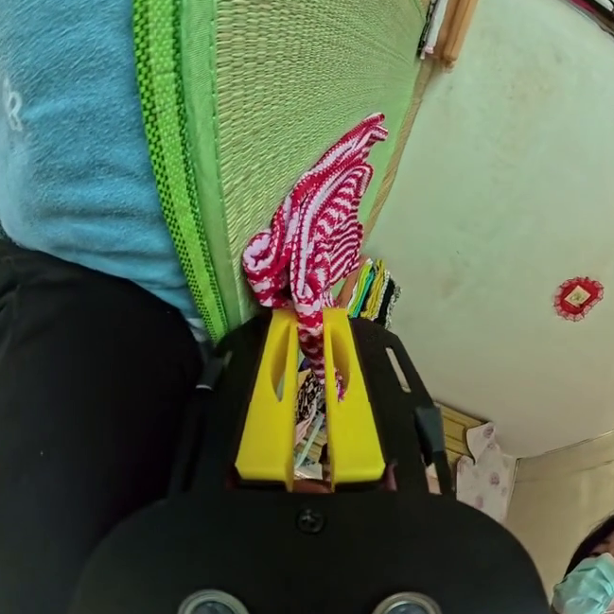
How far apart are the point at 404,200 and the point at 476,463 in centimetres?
260.0

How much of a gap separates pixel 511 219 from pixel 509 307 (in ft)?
2.014

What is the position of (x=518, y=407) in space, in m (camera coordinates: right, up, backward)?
(2.087, -0.961, -2.001)

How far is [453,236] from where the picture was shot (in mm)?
1291

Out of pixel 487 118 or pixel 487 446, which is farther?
pixel 487 446

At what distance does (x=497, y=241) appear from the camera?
3.823 ft

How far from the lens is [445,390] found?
2390 millimetres

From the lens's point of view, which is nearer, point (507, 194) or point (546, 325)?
point (507, 194)

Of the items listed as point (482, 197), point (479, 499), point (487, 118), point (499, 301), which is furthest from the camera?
point (479, 499)

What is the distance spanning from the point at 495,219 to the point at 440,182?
33.4cm

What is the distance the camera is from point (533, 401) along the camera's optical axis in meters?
1.844

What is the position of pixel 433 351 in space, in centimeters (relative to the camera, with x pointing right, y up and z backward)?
(105.9, -36.2, -205.7)

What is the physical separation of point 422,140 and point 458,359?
1.709m

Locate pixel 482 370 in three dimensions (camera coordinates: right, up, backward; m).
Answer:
(1.484, -0.522, -1.929)

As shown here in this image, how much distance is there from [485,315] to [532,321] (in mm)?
328

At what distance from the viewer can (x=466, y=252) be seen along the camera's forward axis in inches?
51.70

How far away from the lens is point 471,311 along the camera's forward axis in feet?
5.195

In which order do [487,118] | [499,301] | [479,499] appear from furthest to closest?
1. [479,499]
2. [499,301]
3. [487,118]

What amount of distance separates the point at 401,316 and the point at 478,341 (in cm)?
62.1

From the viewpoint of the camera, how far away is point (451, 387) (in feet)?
7.577

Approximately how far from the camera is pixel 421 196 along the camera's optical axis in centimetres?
122.8

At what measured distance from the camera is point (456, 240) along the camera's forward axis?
1299 millimetres

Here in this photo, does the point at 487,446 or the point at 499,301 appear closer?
the point at 499,301
